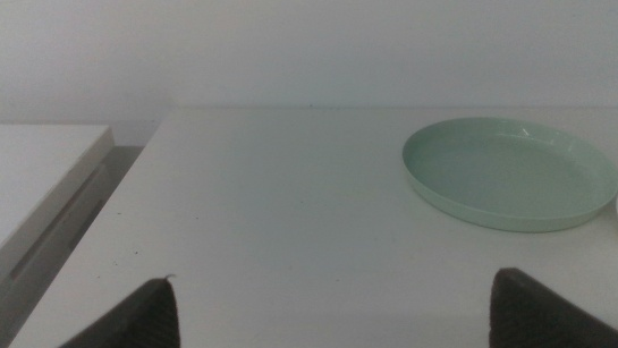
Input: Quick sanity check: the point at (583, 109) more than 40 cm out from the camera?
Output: yep
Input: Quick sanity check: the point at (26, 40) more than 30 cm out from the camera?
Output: yep
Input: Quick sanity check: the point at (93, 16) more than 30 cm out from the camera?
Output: yep
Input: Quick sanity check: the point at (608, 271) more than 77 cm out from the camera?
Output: nope
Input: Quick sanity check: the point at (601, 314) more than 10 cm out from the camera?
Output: yep
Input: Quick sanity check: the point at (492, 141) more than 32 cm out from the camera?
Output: yep
